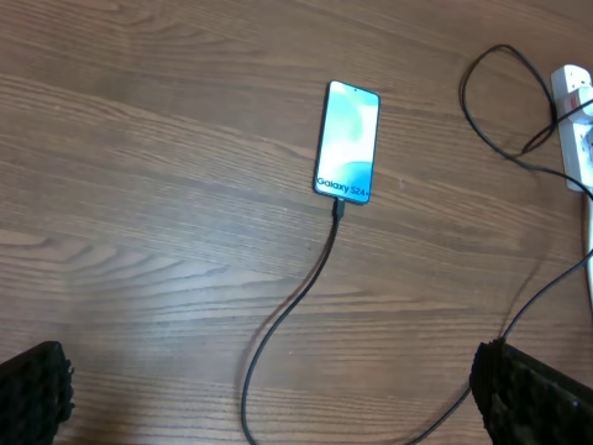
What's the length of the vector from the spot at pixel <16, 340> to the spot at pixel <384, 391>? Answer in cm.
approx 39.5 cm
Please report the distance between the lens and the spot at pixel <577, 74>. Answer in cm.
About 68.0 cm from the camera.
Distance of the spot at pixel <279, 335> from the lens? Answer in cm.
Roughly 44.4 cm from the viewpoint.
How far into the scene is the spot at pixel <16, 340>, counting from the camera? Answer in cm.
Close to 35.3 cm.
